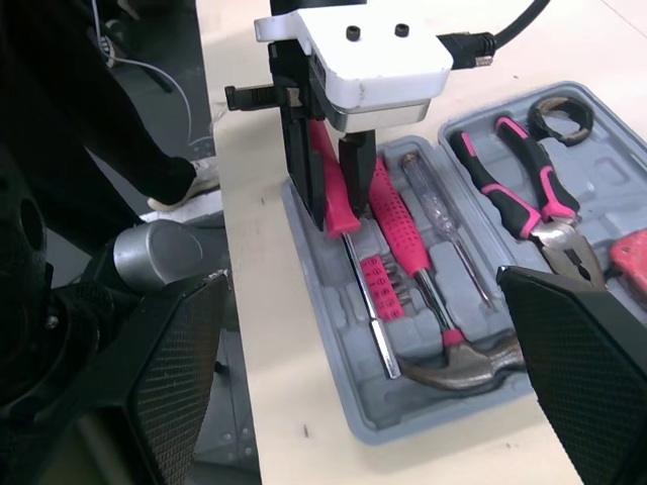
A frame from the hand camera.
Question: delta depth the spot at pixel (194, 182) vs the hammer seen at (476, 354)? Reply in plain English.
Answer: Relative to the camera, the spot at pixel (194, 182) is deeper than the hammer seen at (476, 354) by 1.003 m.

Question: Please tell me the depth of the spot at pixel (265, 276) as seen from the camera. Reply in plain English.
Answer: Judging by eye, the spot at pixel (265, 276) is 0.295 m from the camera.

Question: Can you tell how far the spot at pixel (296, 77) is from the camera? Reply in plain English.
Answer: The distance between the lens and the spot at pixel (296, 77) is 0.196 m.

Question: Checking: how far is the spot at pixel (226, 76) from my camera right now? Reply in plain English.
Answer: The camera sees the spot at pixel (226, 76) at a depth of 0.422 m.

Question: From where the camera sits, does the spot at pixel (385, 188) lie nearer than the spot at pixel (347, 69)?
Answer: nope

Question: i need the depth for the spot at pixel (560, 353)
Reply in plain English.
Answer: The distance from the camera to the spot at pixel (560, 353) is 0.076 m.

Question: what is distance between the spot at pixel (385, 188) and the hammer seen at (476, 354)
Reply in plain English.
Answer: The straight-line distance between the spot at pixel (385, 188) and the hammer seen at (476, 354) is 0.128 m.

Question: Length of the straight line joining the spot at pixel (265, 276) and the spot at pixel (347, 69)? Reply in plain English.
Answer: Straight-line distance, the spot at pixel (265, 276) to the spot at pixel (347, 69): 0.188 m.

